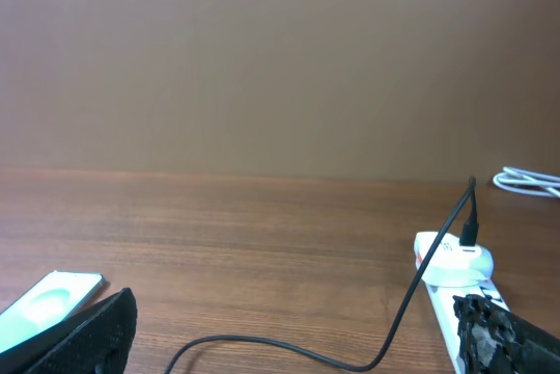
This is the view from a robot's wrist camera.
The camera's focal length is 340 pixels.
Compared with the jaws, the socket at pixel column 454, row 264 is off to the right.
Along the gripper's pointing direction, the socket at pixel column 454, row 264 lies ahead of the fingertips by 19.5 centimetres.
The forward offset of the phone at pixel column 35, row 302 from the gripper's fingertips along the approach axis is 18.3 centimetres.
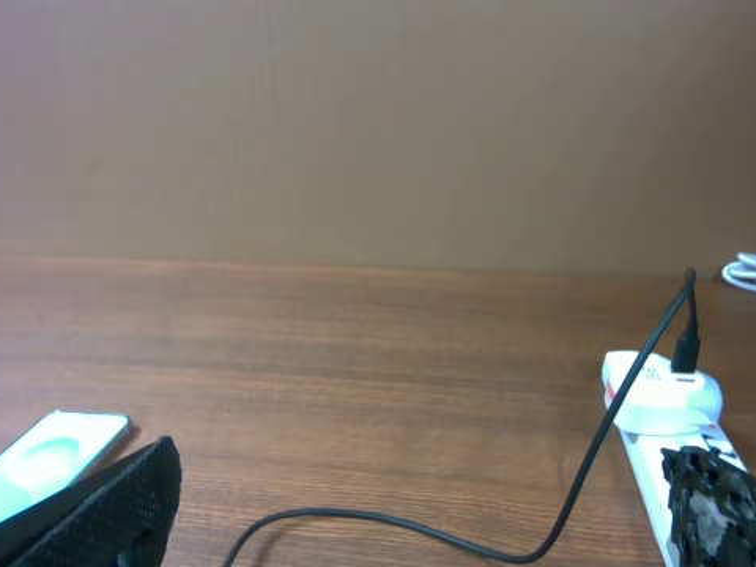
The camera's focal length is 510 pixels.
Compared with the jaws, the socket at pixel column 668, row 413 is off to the right.
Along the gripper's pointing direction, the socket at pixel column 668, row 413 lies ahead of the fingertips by 19.3 centimetres.
